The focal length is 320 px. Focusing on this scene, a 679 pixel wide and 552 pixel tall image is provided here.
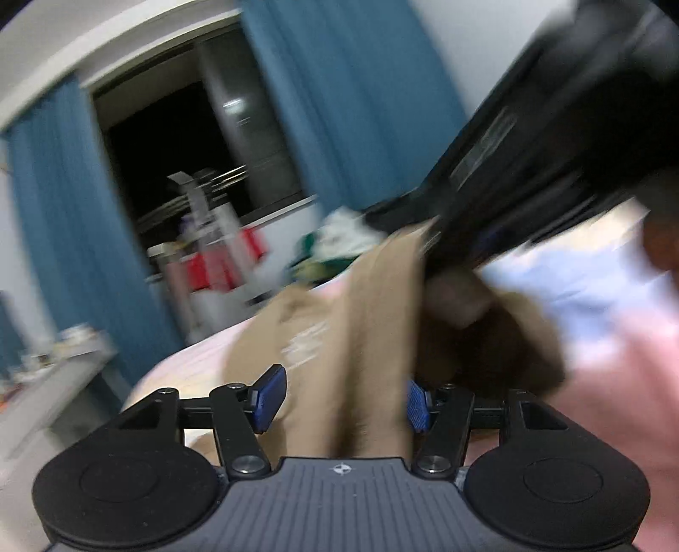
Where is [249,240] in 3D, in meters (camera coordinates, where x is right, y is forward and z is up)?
(-0.426, 1.383, 0.256)

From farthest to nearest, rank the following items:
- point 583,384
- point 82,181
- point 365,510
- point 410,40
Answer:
1. point 410,40
2. point 82,181
3. point 583,384
4. point 365,510

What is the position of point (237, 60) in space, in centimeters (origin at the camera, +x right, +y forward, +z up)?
(-68.1, 153.6, 152.3)

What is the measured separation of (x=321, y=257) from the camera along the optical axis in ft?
4.533

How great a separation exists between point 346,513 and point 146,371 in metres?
1.941

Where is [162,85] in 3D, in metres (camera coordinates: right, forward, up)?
(-1.200, 1.491, 1.409)

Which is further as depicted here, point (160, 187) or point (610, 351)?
point (160, 187)

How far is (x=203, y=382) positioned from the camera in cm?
45.7

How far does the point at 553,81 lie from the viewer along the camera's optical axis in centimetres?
6.0

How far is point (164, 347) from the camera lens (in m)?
1.594

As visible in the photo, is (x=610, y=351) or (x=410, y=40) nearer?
(x=610, y=351)

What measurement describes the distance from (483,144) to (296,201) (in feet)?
5.779

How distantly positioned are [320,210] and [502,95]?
174.1 cm

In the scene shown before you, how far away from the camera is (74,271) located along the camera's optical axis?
4.427 ft

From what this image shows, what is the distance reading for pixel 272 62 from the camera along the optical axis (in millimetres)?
1430

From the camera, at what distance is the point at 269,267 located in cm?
173.2

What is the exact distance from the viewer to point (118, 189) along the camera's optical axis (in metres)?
1.502

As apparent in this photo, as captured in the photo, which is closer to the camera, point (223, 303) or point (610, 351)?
point (610, 351)

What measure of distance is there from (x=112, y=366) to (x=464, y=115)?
274.7cm

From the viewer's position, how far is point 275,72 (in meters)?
1.447

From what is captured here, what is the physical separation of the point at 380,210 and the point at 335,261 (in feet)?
1.045

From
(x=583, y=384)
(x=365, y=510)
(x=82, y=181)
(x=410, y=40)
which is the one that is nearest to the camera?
(x=365, y=510)

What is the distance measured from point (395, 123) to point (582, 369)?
6.164 feet
